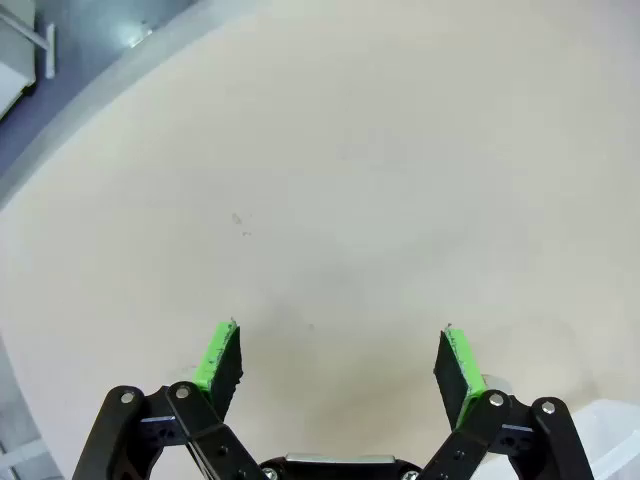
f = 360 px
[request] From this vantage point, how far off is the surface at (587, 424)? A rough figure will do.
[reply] 0.20 m, roughly.
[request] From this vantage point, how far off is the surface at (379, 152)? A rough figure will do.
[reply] 0.25 m, roughly.
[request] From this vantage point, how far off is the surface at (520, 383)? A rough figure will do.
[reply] 0.22 m, roughly.
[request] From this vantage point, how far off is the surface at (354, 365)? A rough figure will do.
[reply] 0.23 m, roughly.
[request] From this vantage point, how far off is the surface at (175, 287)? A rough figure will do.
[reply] 0.26 m, roughly.
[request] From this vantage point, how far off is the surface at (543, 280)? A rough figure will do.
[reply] 0.22 m, roughly.
